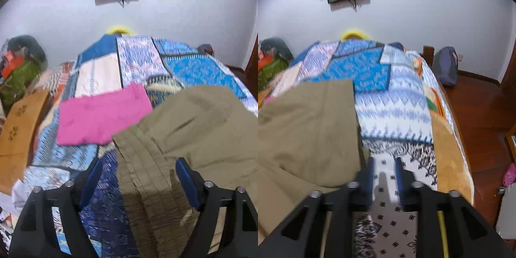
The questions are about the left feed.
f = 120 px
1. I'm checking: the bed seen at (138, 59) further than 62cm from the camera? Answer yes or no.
No
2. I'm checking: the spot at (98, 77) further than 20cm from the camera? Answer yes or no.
Yes
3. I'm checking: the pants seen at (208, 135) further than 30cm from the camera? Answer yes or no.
No
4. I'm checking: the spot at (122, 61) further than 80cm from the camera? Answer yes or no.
No
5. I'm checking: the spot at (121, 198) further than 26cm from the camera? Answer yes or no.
No
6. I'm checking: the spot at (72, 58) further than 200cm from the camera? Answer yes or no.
No
